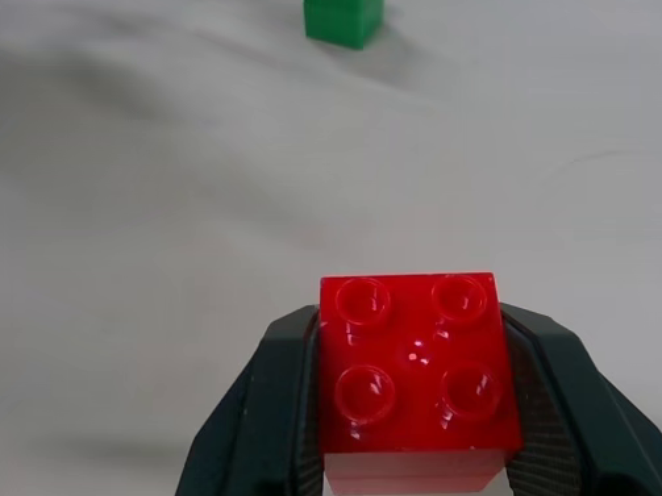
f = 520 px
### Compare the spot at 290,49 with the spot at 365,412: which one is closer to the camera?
Going with the spot at 365,412.

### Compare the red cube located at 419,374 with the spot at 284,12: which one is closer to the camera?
Going with the red cube located at 419,374.

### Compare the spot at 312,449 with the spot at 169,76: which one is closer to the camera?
Going with the spot at 312,449.

